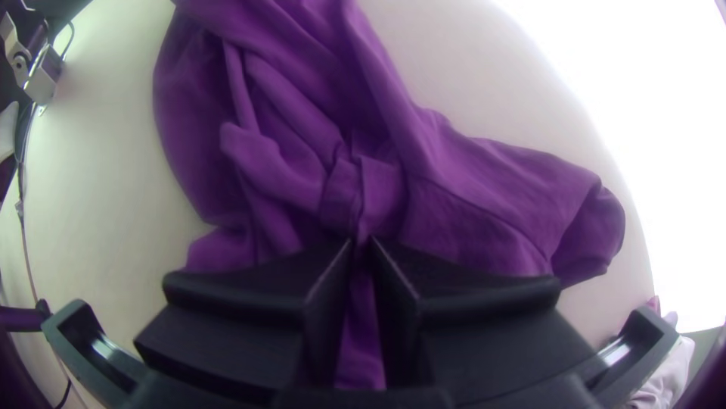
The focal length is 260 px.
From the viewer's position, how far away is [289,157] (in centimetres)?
11.5

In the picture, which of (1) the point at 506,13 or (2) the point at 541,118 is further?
(1) the point at 506,13

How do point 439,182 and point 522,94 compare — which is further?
point 522,94

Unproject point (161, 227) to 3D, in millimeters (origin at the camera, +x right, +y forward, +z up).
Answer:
(-145, 142, -39)

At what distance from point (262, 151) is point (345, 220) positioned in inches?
1.82

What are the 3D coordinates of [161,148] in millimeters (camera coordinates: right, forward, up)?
(-159, 158, 20)

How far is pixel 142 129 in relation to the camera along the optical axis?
160 mm

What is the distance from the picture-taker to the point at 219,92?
0.141 m

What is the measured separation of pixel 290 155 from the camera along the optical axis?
0.378 feet

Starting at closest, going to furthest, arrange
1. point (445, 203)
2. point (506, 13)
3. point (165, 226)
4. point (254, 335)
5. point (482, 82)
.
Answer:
1. point (254, 335)
2. point (445, 203)
3. point (165, 226)
4. point (482, 82)
5. point (506, 13)

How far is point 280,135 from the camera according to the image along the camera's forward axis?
0.119 m

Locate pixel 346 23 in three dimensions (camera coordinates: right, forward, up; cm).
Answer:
(-1.0, 13.0, 8.6)

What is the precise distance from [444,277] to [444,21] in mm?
280

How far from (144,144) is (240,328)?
20.6 cm

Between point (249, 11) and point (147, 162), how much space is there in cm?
13.9

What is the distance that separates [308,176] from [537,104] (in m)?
0.252

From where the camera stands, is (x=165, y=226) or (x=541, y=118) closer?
(x=165, y=226)

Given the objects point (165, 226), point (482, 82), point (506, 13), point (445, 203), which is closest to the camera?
point (445, 203)

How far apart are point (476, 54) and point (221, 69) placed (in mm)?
237

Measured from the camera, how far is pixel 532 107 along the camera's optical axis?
0.224 metres

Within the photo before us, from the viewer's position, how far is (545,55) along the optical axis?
26.5 centimetres

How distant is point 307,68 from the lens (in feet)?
0.426

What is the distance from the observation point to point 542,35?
0.283 m
